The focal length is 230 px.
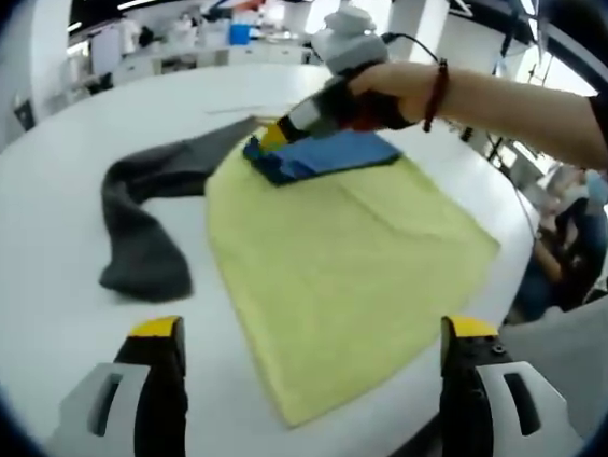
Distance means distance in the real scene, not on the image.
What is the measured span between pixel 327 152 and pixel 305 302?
23.5cm

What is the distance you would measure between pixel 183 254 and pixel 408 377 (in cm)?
22.2

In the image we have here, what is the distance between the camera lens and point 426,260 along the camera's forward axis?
0.748 feet

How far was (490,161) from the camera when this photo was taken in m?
1.370

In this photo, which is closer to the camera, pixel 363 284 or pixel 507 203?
pixel 363 284

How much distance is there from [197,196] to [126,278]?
0.406 feet

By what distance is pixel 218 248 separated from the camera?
0.201 metres

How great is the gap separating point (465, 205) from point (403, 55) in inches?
176.52

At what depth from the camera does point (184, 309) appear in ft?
0.515

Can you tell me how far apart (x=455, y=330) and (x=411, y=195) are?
10.20 inches

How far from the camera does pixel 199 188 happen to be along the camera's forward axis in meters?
0.248

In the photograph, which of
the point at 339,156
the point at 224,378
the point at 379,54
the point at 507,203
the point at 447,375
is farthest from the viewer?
the point at 507,203

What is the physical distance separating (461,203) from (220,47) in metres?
2.321

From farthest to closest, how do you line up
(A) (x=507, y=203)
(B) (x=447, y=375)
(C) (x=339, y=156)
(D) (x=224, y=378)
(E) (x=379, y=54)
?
(A) (x=507, y=203) > (C) (x=339, y=156) > (E) (x=379, y=54) > (D) (x=224, y=378) > (B) (x=447, y=375)

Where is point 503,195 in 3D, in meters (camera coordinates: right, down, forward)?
(0.484, -0.077, 0.396)

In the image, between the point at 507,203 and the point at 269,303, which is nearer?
the point at 269,303

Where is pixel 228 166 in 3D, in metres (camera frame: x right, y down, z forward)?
(-0.099, -0.081, 0.282)

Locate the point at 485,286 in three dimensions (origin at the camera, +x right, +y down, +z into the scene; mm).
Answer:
(227, 74, 214)

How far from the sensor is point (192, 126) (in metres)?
0.351

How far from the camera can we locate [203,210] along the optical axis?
0.228 metres

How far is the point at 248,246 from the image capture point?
208 millimetres

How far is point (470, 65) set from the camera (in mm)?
2596

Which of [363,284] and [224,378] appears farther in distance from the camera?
[363,284]
